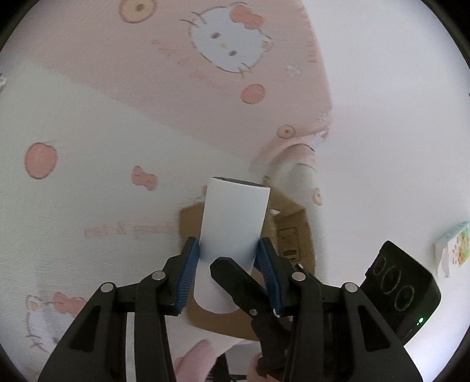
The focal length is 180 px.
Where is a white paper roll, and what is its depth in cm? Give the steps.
Pixel: (235, 206)
Opposite edges: (199, 241), (255, 251)
Size in pixels = sqrt((255 - 199)**2 + (251 - 241)**2) = 57 px
Physical size ~ 3.8 cm
Distance from the camera = focal length * physical size / size in pixels = 180 * 3.8 / 57 = 12.0 cm
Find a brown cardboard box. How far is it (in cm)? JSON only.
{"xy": [286, 226], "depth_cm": 49.8}
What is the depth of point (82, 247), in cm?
17.0
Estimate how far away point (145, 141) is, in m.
0.306
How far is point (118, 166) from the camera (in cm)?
24.8
